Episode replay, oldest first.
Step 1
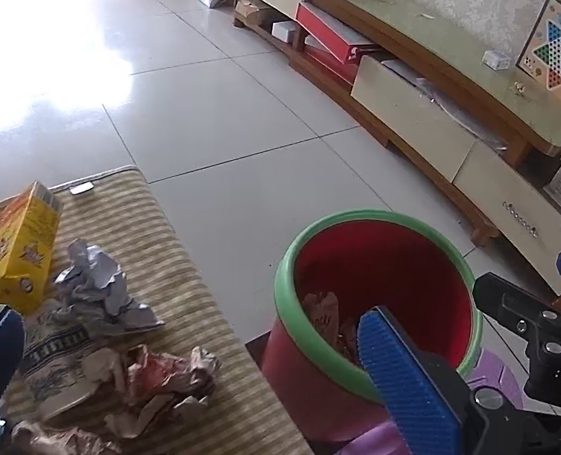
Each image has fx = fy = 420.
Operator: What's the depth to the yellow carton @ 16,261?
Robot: 25 cm.
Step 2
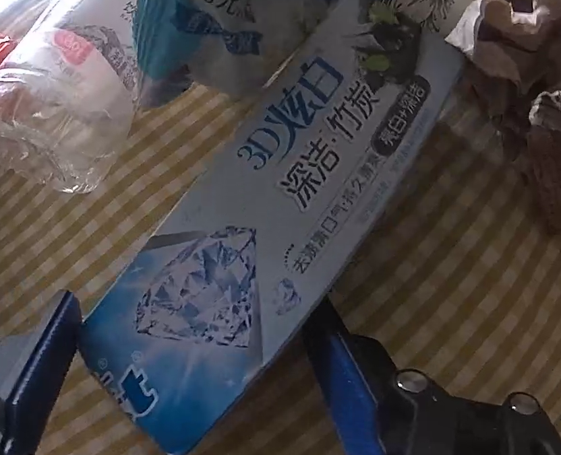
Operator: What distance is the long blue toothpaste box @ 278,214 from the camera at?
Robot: 10 cm.
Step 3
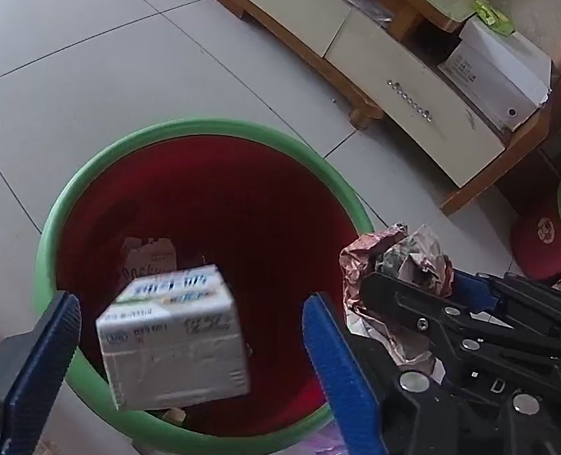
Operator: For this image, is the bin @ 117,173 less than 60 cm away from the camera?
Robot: Yep.
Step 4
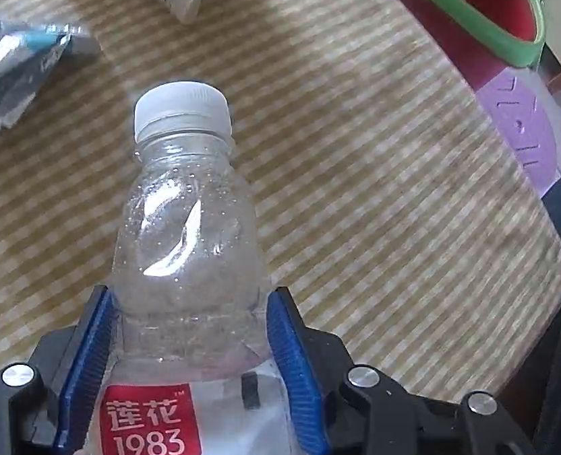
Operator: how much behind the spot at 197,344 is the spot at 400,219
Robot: 12 cm.
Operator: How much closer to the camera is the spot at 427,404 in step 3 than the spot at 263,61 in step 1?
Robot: 159 cm.
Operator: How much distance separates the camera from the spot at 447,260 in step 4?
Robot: 23 cm.
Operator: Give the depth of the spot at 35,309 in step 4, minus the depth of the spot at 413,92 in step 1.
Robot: -102 cm.
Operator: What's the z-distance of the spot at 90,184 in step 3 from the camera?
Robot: 26 cm.
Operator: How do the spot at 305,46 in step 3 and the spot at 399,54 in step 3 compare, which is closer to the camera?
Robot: The spot at 399,54 in step 3.
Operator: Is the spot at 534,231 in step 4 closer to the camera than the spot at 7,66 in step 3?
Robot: Yep.
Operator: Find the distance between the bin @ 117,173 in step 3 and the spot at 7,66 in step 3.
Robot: 73 cm.
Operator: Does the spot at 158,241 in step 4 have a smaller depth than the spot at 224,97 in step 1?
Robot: Yep.
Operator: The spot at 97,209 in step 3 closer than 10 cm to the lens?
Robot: Nope.
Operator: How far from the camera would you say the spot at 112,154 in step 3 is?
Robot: 28 cm.
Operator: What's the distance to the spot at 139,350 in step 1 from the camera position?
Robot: 27 cm.
